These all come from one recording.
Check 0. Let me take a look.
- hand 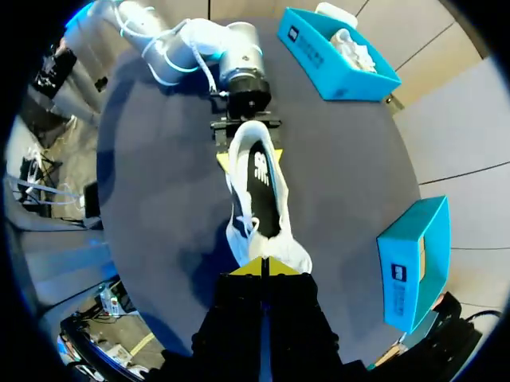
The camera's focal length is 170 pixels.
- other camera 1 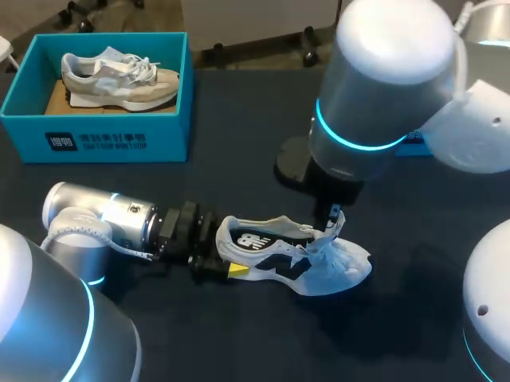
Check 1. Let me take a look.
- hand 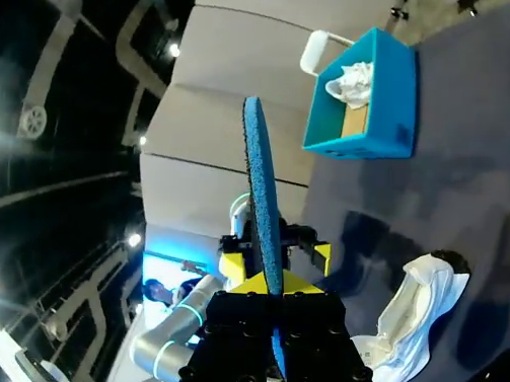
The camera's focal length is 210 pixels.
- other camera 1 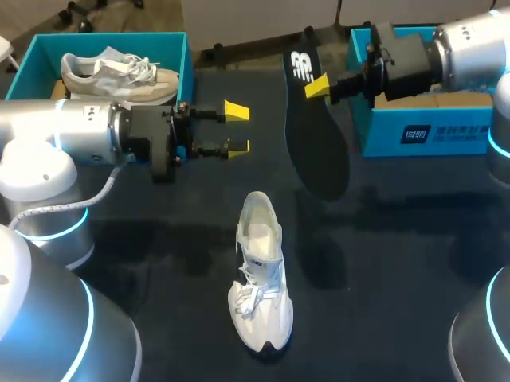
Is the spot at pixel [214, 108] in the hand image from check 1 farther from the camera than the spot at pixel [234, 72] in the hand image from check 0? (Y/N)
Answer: Y
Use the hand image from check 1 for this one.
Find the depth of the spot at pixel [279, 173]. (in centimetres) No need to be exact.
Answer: 172
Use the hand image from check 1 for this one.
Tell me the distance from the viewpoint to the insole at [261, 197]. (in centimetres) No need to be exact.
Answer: 8
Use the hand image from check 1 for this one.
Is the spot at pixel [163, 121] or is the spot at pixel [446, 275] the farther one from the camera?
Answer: spot at pixel [163, 121]
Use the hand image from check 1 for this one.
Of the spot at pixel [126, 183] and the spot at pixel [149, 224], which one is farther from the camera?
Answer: spot at pixel [126, 183]
